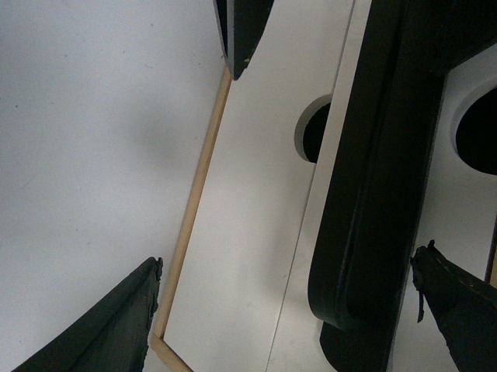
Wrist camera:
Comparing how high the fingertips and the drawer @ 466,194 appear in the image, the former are lower.
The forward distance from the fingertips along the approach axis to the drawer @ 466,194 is 18 millimetres.
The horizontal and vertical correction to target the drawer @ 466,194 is 69 millimetres to the right and 14 millimetres up.
